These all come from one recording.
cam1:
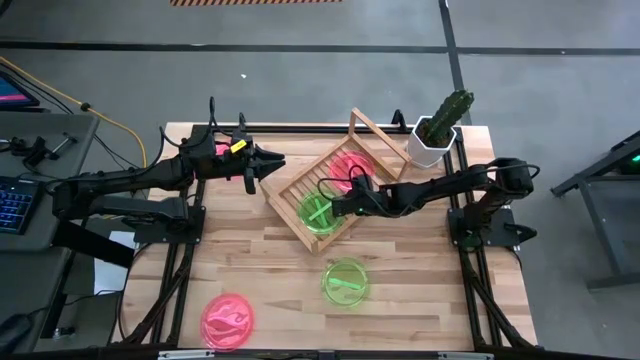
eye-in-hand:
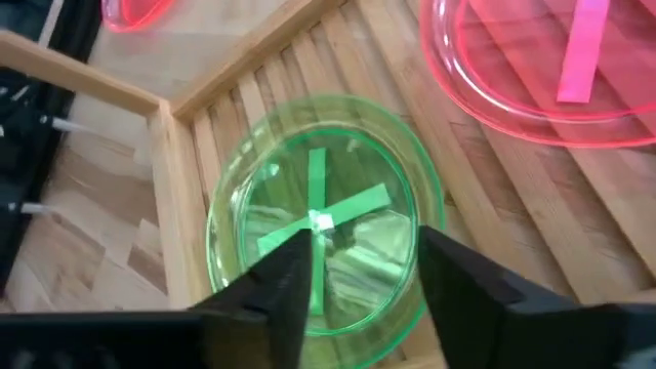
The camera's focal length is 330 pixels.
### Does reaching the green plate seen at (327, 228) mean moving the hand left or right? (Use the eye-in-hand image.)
left

